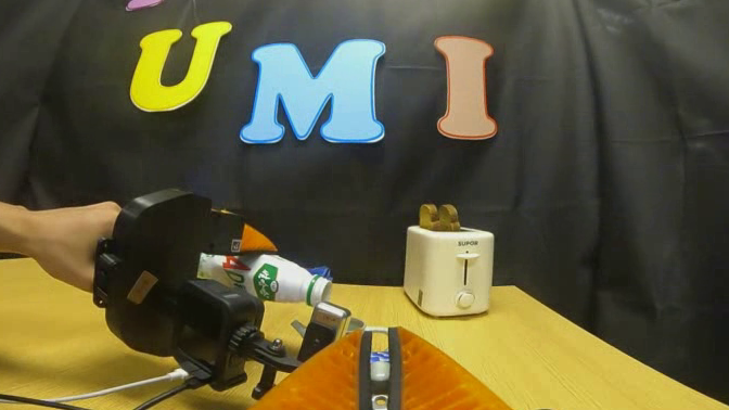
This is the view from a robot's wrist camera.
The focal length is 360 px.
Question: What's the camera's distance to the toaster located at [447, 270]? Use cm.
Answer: Its depth is about 54.2cm.

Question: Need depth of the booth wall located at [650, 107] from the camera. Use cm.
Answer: Roughly 50.9cm.

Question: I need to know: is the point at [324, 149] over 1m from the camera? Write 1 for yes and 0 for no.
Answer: 0

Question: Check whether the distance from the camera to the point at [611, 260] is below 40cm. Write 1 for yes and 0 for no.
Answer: 0

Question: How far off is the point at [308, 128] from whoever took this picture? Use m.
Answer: About 0.789m.

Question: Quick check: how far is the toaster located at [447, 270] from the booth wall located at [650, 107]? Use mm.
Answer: It's about 576mm.

